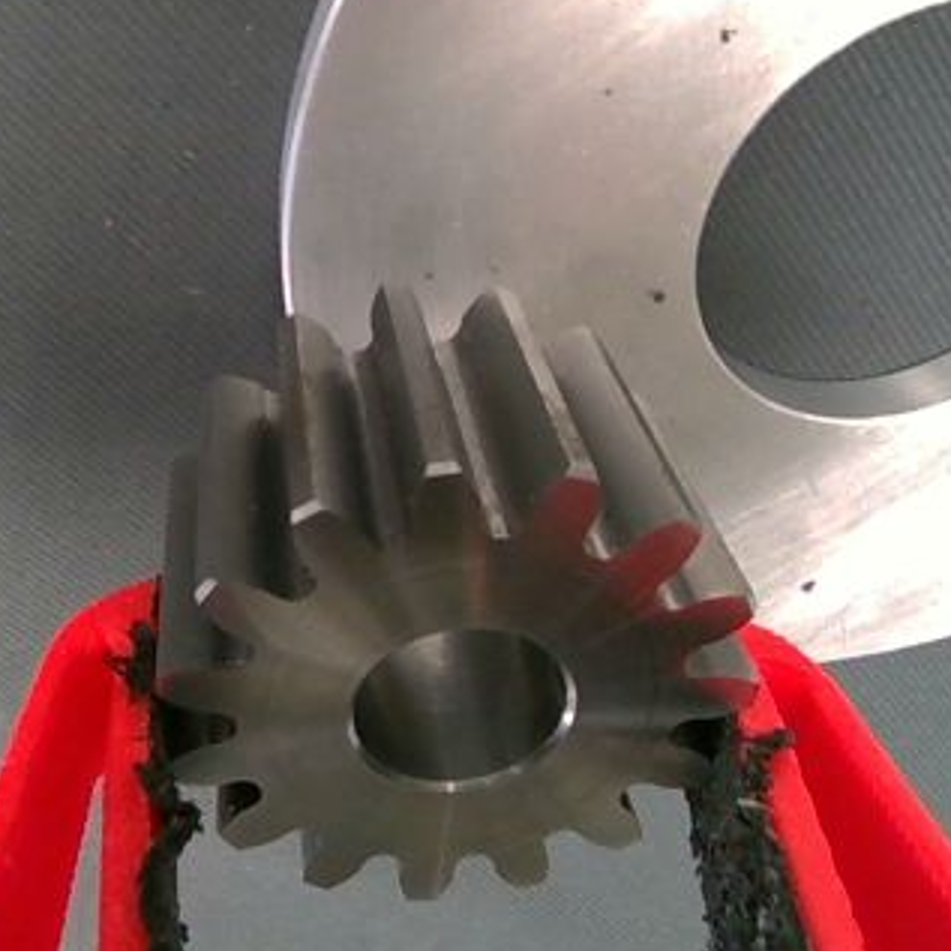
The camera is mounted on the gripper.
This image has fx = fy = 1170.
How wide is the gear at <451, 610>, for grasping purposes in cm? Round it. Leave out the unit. 4
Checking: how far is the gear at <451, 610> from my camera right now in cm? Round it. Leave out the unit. 8
